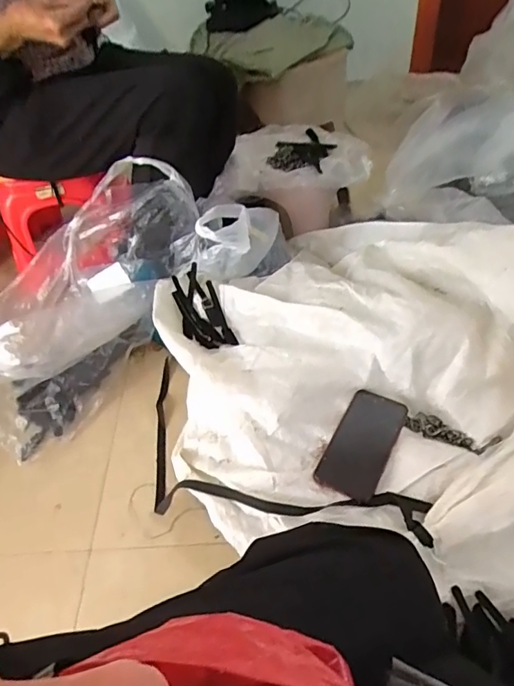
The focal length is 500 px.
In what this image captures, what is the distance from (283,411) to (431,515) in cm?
22.2

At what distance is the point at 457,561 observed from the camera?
0.575 meters

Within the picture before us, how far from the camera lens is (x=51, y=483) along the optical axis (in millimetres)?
832

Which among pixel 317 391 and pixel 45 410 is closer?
pixel 317 391

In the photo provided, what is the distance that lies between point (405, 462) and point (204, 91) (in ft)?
2.050

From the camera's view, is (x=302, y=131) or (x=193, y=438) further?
(x=302, y=131)

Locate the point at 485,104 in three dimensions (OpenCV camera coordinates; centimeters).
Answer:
(55.6, -58.0, 120.8)

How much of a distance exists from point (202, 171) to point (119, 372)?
1.499 ft

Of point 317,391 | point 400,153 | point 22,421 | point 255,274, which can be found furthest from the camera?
point 400,153

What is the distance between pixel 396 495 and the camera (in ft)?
1.998

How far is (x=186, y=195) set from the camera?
871 millimetres

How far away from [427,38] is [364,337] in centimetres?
149.6

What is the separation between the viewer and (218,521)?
63.8 centimetres

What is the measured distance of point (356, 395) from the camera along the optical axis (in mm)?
714

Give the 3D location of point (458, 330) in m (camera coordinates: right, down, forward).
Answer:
(0.289, -0.018, 0.711)

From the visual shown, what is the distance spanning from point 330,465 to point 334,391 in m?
0.113

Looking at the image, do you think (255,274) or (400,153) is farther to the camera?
(400,153)

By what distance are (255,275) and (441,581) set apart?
0.657 meters

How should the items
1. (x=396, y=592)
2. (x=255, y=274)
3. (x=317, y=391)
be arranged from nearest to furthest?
(x=396, y=592)
(x=317, y=391)
(x=255, y=274)

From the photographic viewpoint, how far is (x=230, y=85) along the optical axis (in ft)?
2.711

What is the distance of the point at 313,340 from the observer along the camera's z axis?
2.492 ft

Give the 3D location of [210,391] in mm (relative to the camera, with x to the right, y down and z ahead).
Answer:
(-68, 71, 720)

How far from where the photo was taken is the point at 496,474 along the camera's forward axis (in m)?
0.571
